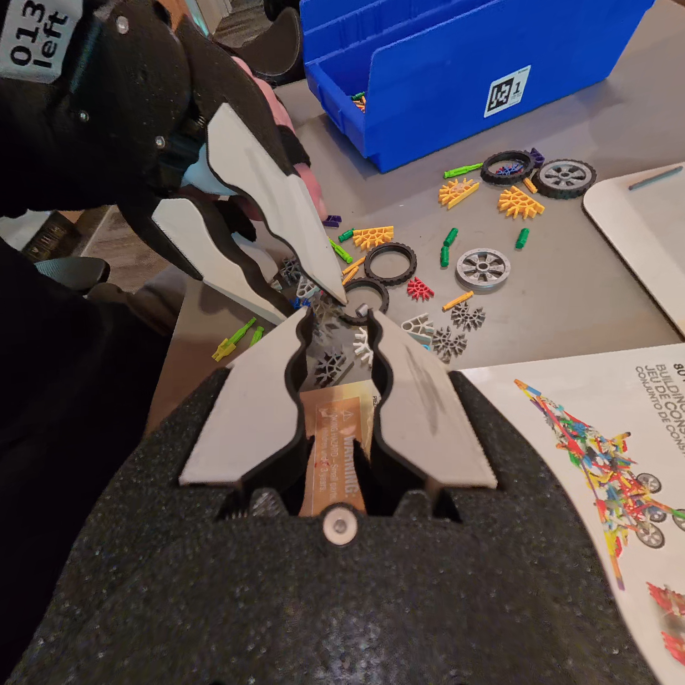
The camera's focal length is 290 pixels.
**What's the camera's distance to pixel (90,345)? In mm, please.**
240 mm

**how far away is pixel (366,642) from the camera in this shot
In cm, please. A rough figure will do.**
4 cm

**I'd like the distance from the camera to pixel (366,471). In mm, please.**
160 mm

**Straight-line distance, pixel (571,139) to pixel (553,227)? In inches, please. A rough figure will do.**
5 in

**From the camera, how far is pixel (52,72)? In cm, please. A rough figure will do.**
13 cm

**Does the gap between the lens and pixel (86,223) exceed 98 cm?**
yes

